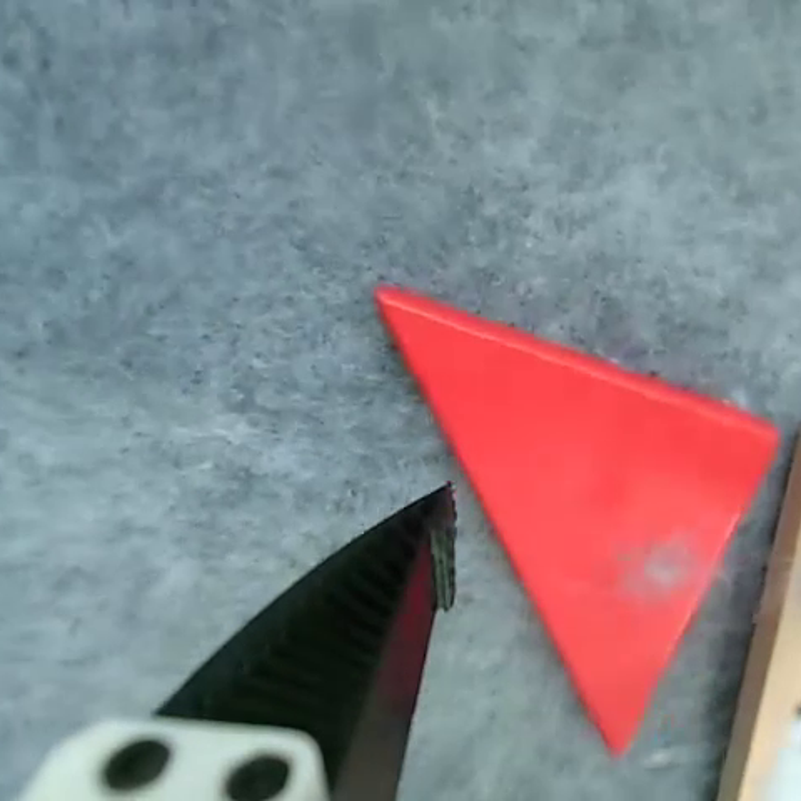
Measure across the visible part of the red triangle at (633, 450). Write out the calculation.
Physical span ≈ 4.1 cm
Opposite edges: (494, 523), (723, 404)
Span in the image = √((723 - 494)² + (523 - 404)²) = 258 px
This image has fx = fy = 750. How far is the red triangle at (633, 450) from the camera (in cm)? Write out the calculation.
Distance = focal length × physical span / span in the image = 750 × 4.1 / 258 = 11.9 cm
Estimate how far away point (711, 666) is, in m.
0.144
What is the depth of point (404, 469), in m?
0.133
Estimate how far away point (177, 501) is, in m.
0.135
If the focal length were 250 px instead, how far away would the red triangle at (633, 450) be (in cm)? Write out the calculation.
Distance = focal length × physical span / span in the image = 250 × 4.1 / 258 = 4.0 cm
